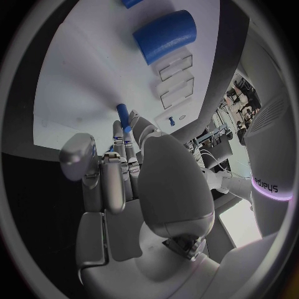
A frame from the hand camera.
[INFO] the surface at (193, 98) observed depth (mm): 192
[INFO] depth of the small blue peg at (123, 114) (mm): 126
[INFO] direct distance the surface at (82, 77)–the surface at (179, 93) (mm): 157
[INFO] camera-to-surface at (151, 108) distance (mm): 179
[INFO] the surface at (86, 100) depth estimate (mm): 98
